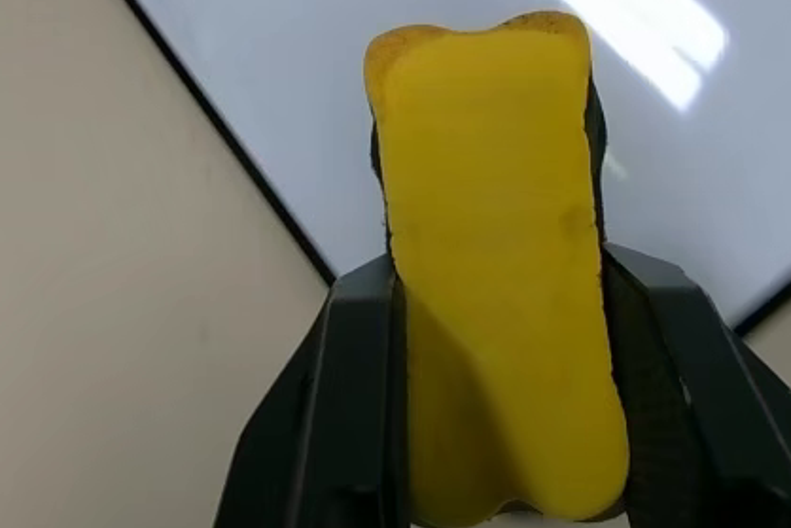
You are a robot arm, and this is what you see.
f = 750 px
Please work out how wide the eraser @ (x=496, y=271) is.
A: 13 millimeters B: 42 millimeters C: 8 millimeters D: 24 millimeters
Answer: D
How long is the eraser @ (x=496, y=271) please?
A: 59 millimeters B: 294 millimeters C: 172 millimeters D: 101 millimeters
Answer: A
